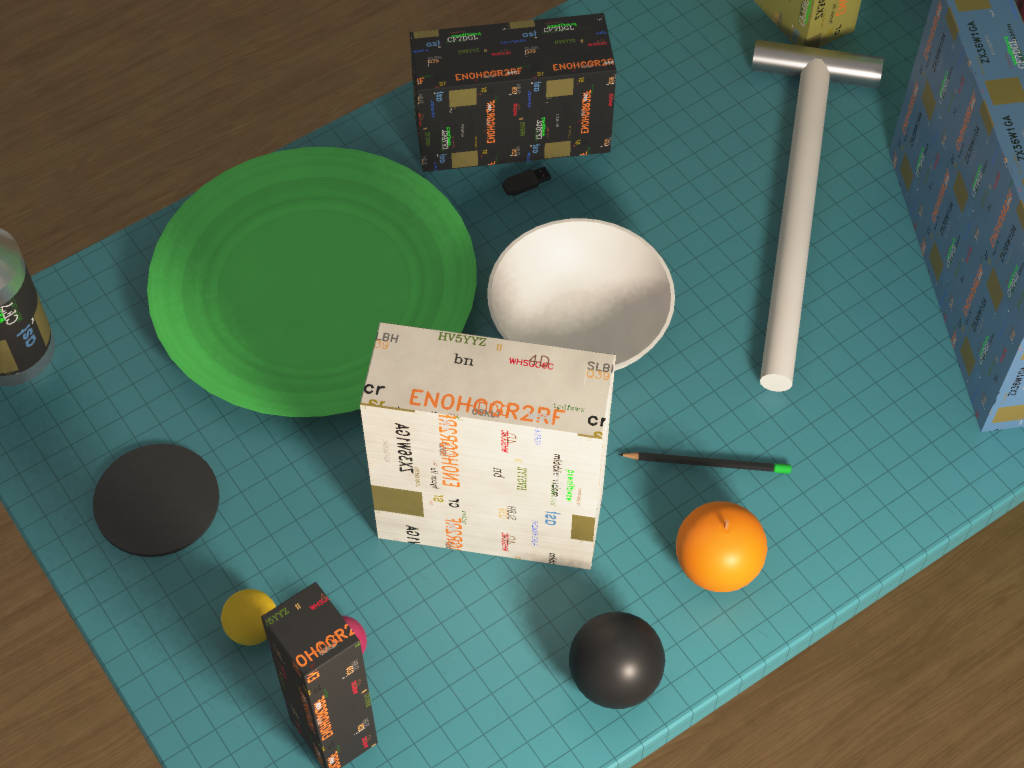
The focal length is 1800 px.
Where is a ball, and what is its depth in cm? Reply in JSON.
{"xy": [617, 660], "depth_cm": 121.2}
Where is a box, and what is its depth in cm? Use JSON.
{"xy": [513, 91], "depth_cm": 143.6}
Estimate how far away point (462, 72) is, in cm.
143.0
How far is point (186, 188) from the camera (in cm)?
269.1
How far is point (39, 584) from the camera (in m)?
2.352
